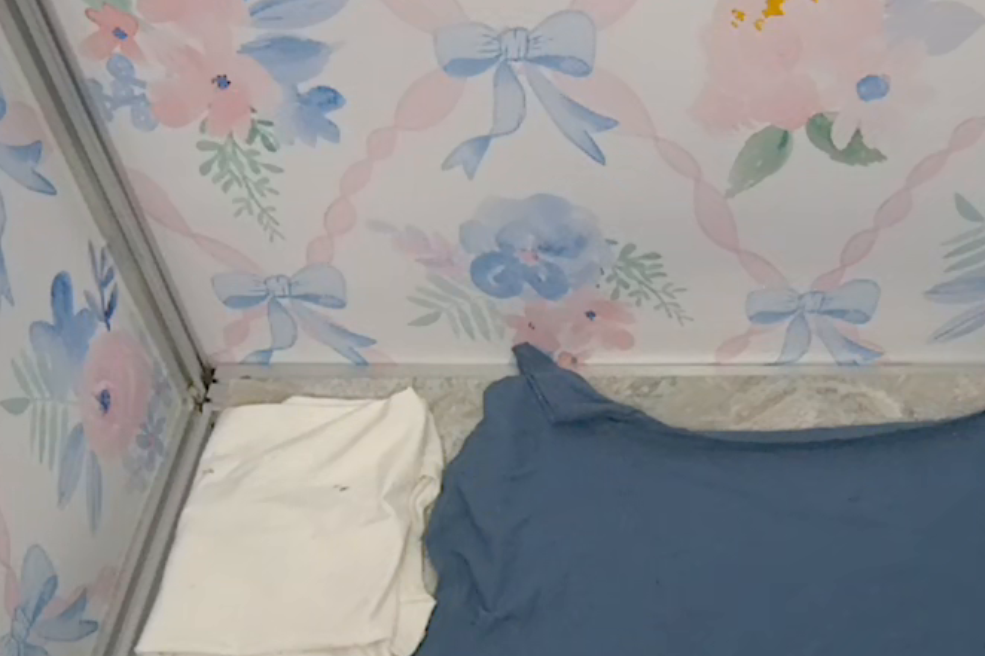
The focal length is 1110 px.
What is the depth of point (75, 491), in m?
1.05
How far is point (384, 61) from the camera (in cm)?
98.8
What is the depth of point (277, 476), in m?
1.12
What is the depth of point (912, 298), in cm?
120.3
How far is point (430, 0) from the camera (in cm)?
94.4
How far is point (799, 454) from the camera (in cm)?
115.7
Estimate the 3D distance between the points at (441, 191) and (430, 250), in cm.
7.8
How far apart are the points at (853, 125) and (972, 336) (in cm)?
31.1
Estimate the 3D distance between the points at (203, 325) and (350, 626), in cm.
44.2
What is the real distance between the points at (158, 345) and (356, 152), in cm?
33.2
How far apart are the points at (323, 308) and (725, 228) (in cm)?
44.5
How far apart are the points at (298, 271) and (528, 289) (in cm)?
24.1
